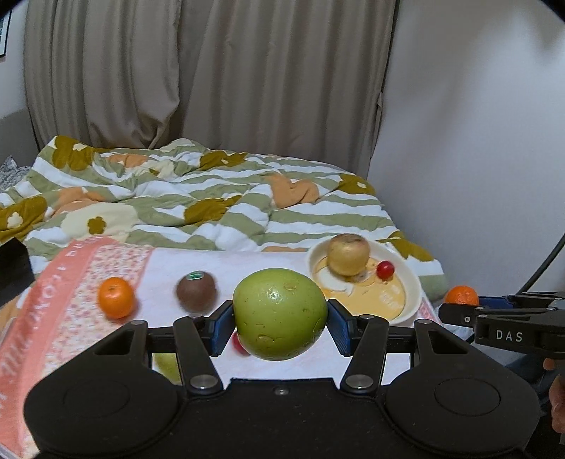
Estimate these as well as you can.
What's the z-distance of the spot at column 392, row 227 from the camera? Answer in a sentence. Answer: The distance from the camera to the spot at column 392, row 227 comes out to 35.5 inches.
Find out if the spot at column 338, row 269 is farther than 20 inches from the camera
Answer yes or no. Answer: no
Of the spot at column 262, row 345 and the spot at column 183, row 162, which lies nearer to the camera? Answer in a sentence. Answer: For the spot at column 262, row 345 versus the spot at column 183, row 162, closer to the camera is the spot at column 262, row 345.
Depth of the spot at column 130, row 223 from the viewer? Answer in a sentence. Answer: The spot at column 130, row 223 lies at roughly 29.0 inches from the camera.
The spot at column 267, row 365 closer than the spot at column 160, row 334? Answer yes or no. Answer: no
